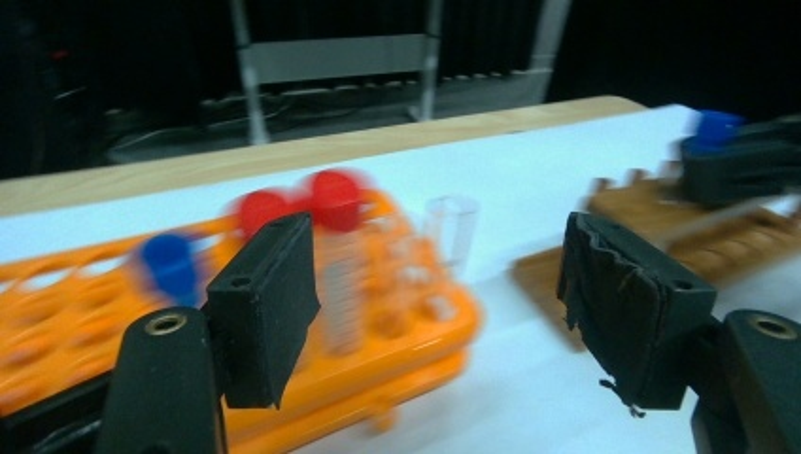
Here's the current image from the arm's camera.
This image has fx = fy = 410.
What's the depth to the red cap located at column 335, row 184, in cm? About 12.5 cm
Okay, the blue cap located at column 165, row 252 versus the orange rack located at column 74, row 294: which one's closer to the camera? The blue cap
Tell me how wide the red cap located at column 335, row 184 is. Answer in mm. About 15 mm
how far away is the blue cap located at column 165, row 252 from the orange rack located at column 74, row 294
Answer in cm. About 11.9 cm
